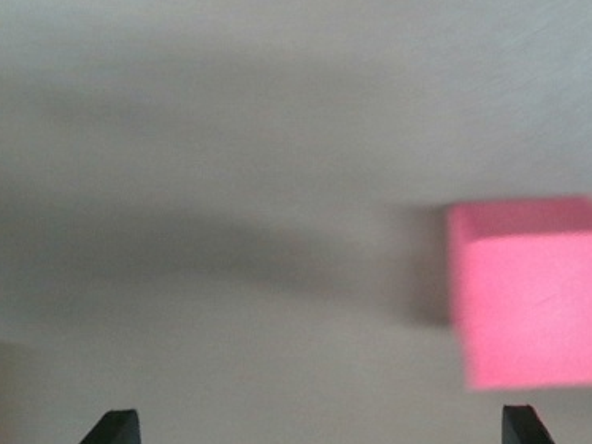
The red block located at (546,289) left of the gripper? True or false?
False.
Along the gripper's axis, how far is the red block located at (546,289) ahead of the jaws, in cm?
About 6 centimeters.
